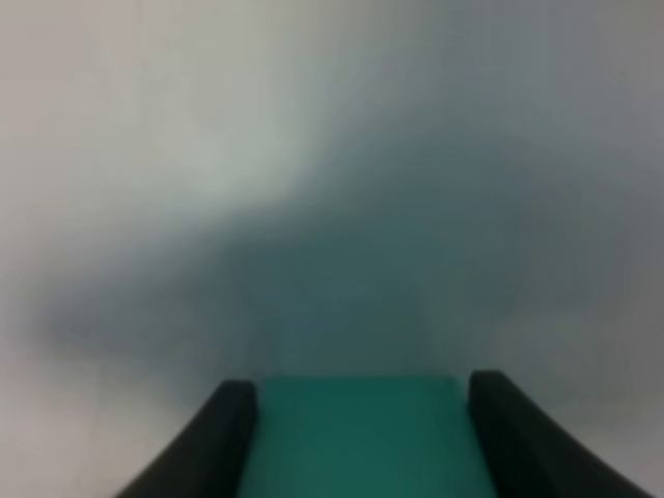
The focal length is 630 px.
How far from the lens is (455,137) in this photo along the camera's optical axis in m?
0.114

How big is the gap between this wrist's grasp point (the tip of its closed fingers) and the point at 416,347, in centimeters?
1.9

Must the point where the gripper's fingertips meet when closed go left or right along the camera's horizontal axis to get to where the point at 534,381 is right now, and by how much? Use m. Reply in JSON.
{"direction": "right", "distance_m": 0.038}

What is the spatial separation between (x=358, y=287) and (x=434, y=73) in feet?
0.139

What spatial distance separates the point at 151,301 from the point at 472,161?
0.067m

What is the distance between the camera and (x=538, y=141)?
0.114 meters

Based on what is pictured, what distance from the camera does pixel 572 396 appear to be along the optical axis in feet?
0.346

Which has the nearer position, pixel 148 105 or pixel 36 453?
pixel 148 105

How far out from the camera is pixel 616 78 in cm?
11.0

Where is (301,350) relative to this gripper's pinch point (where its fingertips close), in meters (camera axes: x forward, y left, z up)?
(0.007, 0.009, 0.010)

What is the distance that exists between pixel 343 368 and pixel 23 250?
66 millimetres

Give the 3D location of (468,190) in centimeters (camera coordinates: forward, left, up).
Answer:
(11.7, -2.5, 1.1)

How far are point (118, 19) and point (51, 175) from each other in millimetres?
31

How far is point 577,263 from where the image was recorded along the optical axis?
0.395 feet

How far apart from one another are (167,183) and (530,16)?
0.231 ft

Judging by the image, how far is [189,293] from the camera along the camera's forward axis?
0.124 m

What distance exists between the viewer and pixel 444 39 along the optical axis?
0.109 meters

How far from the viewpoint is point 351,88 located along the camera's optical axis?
112 millimetres

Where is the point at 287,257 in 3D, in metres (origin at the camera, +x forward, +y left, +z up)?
(0.122, 0.009, -0.002)

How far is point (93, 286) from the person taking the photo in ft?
0.407

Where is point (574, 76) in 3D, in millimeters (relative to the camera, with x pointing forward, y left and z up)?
(111, -42, 30)

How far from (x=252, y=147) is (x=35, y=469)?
0.274 feet
